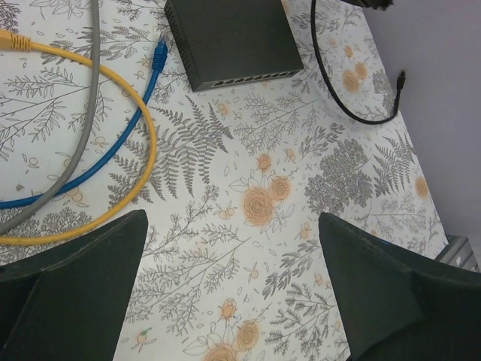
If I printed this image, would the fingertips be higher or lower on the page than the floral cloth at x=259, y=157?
lower
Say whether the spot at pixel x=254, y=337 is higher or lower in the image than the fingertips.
lower
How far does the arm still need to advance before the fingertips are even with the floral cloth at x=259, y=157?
0.17m
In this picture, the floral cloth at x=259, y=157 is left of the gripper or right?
right
